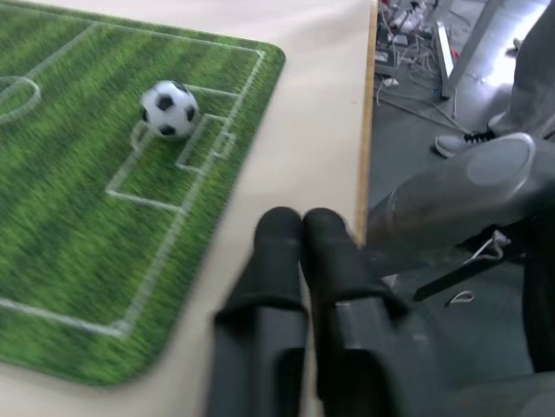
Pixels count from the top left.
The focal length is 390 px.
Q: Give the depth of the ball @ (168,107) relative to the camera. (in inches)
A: approx. 6.2 inches
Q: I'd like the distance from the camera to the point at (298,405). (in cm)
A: approx. 6.7 centimetres
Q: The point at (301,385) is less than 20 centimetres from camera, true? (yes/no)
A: yes
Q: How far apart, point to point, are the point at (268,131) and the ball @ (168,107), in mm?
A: approx. 44 millimetres
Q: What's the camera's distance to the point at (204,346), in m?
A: approx. 0.105 metres
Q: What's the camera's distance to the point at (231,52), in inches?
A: approx. 8.7 inches
